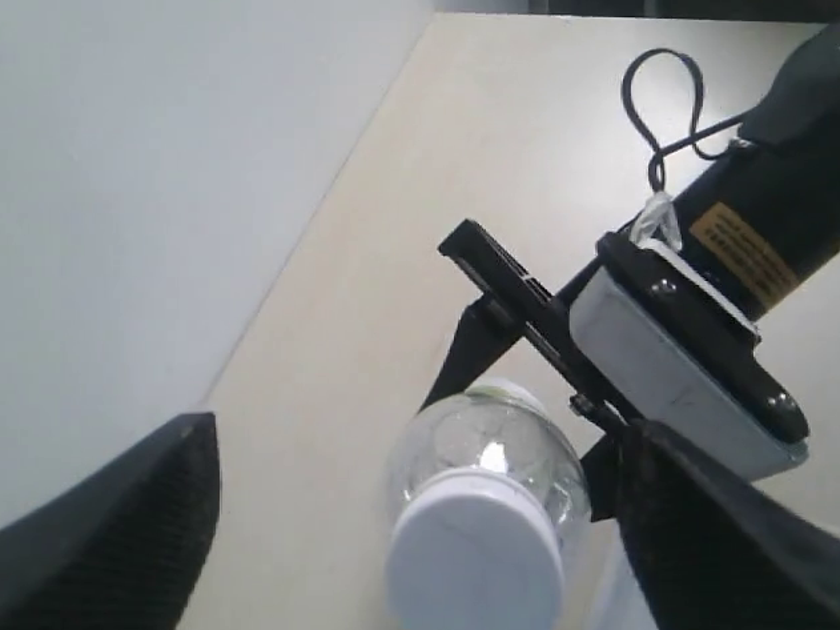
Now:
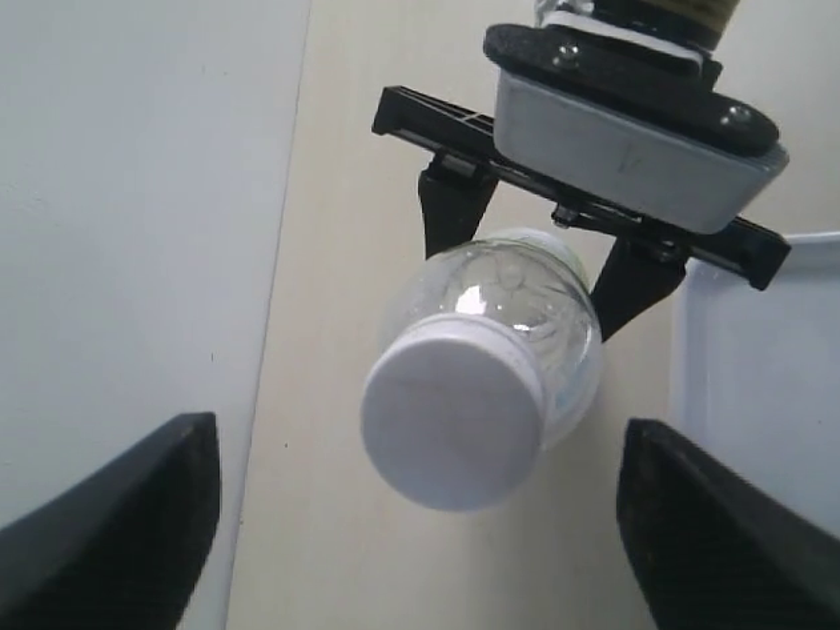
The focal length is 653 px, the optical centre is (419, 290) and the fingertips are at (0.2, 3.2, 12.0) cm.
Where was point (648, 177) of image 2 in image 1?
[691, 419]
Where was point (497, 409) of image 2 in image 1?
[525, 576]
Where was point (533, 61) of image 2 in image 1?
[636, 280]
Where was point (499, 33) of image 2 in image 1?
[614, 242]
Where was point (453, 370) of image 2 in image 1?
[493, 527]
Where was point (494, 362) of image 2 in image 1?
[534, 534]
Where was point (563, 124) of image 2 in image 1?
[641, 344]
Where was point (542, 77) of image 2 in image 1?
[639, 297]
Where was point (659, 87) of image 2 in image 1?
[731, 350]
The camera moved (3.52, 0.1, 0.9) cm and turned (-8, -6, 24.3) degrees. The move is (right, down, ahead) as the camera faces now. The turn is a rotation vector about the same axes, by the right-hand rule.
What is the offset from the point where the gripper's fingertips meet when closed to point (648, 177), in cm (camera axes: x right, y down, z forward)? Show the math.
In image 1: (691, 419)
Lens distortion: small
Without the rotation = (691, 419) rotated by (8, 6, -24.3) degrees = (783, 190)
Parallax in x = 783 - 648 = 135 px
Pixels from centre = 783 - 419 = 364 px
Depth = (focal length * move right - pixels from centre * move ahead) / parallax = (653 * 3.52 - 364 * 0.9) / 135 = (2298.56 - 327.6) / 135 = 1970.96 / 135 = 14.6 cm
Right of the camera = (x - centre x) * depth / focal length = (648 - 419) * 14.6 / 653 = 5.1 cm
Down from the camera = (y - centre y) * depth / focal length = (177 - 290) * 14.6 / 653 = -2.5 cm
Offset = (right, down, depth) - fingertips = (5.1, -2.5, 14.6) - (0.2, 3.2, 12.0) = (4.9, -5.7, 2.6) cm
Is that point where the fingertips would close? no
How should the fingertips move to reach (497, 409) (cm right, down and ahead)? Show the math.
In image 1: (525, 576)
Lens distortion: small
Without the rotation = (525, 576) rotated by (8, 6, -24.3) degrees = (678, 402)
Parallax in x = 678 - 497 = 181 px
Pixels from centre = 678 - 419 = 259 px
Depth = (focal length * move right - pixels from centre * move ahead) / parallax = (653 * 3.52 - 259 * 0.9) / 181 = (2298.56 - 233.1) / 181 = 2065.46 / 181 = 11.4 cm
Right of the camera = (x - centre x) * depth / focal length = (497 - 419) * 11.4 / 653 = 1.4 cm
Down from the camera = (y - centre y) * depth / focal length = (409 - 290) * 11.4 / 653 = 2.1 cm
Offset = (right, down, depth) - fingertips = (1.4, 2.1, 11.4) - (0.2, 3.2, 12.0) = (1.2, -1.1, -0.6) cm
Is that point where the fingertips would close? maybe
